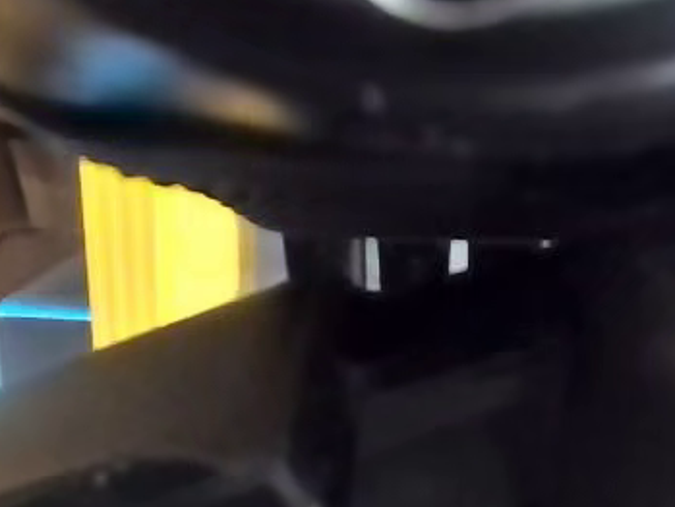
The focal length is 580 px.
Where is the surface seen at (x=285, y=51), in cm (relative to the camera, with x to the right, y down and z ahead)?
(-0.4, -1.6, 5.3)

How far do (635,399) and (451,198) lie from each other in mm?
26

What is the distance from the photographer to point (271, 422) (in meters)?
0.065

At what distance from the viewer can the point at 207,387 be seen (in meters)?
0.071

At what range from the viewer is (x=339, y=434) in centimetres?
6.8

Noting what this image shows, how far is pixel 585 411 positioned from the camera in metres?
0.056

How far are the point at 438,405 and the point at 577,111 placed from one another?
0.036 metres

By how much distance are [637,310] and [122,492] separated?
0.059m

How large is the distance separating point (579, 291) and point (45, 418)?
0.066 metres

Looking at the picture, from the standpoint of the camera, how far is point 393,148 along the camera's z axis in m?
0.052

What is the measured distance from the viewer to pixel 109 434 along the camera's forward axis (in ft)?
0.234

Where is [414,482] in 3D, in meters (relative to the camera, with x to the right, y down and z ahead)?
(0.009, 0.028, 0.067)

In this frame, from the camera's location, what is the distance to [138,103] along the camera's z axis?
0.059 metres

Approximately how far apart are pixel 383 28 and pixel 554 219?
0.023 meters

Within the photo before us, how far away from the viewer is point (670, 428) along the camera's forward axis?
44 mm

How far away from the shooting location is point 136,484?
68mm

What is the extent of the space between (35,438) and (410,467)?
0.045 metres

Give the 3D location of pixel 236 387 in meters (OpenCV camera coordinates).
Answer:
(-0.012, 0.016, 0.070)
